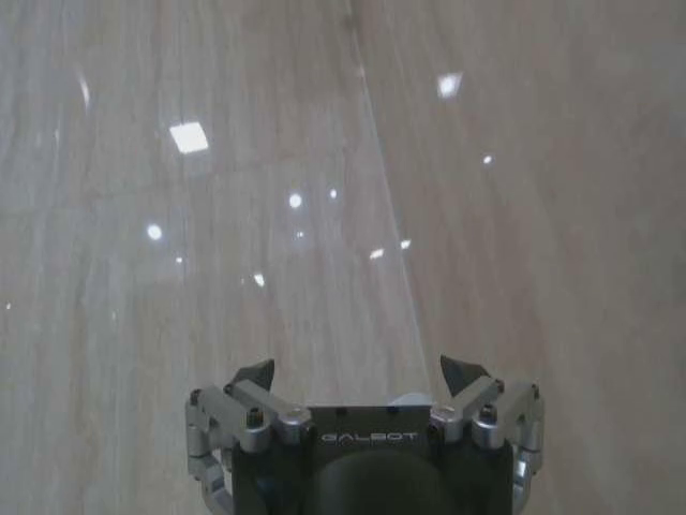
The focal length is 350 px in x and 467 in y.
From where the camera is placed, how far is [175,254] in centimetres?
75.3

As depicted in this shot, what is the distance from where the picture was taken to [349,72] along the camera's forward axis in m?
0.94

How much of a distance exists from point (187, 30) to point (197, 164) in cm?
36.2

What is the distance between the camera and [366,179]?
2.708ft

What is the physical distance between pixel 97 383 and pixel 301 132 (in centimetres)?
59.5

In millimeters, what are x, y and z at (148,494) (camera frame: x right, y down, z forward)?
(-345, 299, 598)

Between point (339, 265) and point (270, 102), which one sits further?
point (270, 102)

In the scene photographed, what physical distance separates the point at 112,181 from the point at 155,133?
0.446 ft

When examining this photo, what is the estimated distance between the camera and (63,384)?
658mm

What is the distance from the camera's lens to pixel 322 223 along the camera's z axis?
0.79 meters

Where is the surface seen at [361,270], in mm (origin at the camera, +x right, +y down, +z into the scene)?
(32, 11, 750)

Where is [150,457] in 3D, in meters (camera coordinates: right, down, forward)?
(-0.352, 0.259, 0.616)

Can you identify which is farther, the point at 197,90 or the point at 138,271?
the point at 197,90

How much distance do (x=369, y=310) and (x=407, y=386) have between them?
0.449 ft

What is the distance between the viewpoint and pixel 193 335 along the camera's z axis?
692 millimetres

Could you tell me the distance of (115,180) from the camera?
822 mm

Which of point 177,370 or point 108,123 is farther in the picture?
point 108,123

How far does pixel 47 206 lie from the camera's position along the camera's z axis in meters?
0.80

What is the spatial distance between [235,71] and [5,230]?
0.60 meters

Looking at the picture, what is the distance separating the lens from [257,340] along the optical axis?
2.270 feet

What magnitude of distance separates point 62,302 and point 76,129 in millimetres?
364
